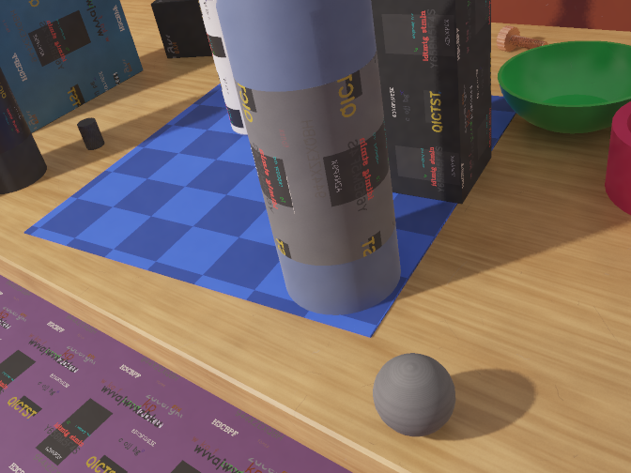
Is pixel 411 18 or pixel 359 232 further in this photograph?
pixel 411 18

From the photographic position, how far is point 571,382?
34.0cm

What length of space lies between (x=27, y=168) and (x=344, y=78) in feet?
1.321

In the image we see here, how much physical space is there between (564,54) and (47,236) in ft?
1.505

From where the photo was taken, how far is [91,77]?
744 millimetres

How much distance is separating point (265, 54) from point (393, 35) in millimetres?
141

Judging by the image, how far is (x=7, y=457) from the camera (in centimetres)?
136.0

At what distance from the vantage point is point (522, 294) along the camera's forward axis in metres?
0.395

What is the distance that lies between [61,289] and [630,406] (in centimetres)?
37.1

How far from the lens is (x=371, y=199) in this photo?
363mm

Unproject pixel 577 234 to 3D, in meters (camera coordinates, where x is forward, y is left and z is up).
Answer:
(0.430, -0.168, 0.002)

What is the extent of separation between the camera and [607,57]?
55.3cm

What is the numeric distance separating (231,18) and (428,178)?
0.216m

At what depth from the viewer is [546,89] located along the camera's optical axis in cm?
56.7

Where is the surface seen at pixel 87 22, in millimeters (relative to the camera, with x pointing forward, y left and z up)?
(723, 254, 239)

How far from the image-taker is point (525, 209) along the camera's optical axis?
1.505 feet

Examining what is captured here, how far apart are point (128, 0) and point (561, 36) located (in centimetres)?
70.9

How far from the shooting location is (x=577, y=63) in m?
0.565

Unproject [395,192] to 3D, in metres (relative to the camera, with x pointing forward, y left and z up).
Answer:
(0.497, -0.060, 0.033)
